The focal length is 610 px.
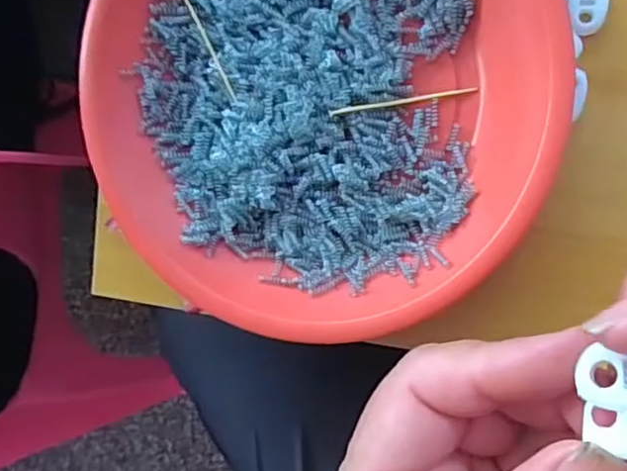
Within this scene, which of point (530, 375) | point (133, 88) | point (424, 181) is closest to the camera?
point (530, 375)

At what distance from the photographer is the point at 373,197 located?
251mm

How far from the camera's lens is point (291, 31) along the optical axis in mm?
257

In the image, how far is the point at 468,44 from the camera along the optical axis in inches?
9.47

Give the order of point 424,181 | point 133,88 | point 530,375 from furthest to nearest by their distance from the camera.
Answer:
point 133,88, point 424,181, point 530,375

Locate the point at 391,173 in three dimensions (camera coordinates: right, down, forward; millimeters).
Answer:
(34, -25, 250)

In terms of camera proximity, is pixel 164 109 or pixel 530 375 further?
pixel 164 109

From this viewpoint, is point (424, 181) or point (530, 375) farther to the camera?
point (424, 181)

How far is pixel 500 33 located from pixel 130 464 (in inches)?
36.86

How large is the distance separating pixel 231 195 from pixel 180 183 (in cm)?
2.3

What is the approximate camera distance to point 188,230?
271mm

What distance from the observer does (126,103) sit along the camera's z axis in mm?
275

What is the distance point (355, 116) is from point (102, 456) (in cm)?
90.8

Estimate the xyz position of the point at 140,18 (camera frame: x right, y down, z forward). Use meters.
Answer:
(-0.068, -0.090, 0.273)

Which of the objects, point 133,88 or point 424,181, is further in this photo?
point 133,88

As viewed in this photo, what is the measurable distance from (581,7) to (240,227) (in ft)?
0.54

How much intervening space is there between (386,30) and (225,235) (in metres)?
0.11

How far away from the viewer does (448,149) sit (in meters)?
0.24

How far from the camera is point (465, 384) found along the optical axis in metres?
0.13

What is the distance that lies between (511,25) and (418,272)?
0.10 meters

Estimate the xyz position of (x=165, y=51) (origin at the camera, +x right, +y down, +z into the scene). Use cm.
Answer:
(-5.9, -7.8, 27.7)

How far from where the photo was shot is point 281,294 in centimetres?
25.8

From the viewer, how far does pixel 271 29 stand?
0.851 ft
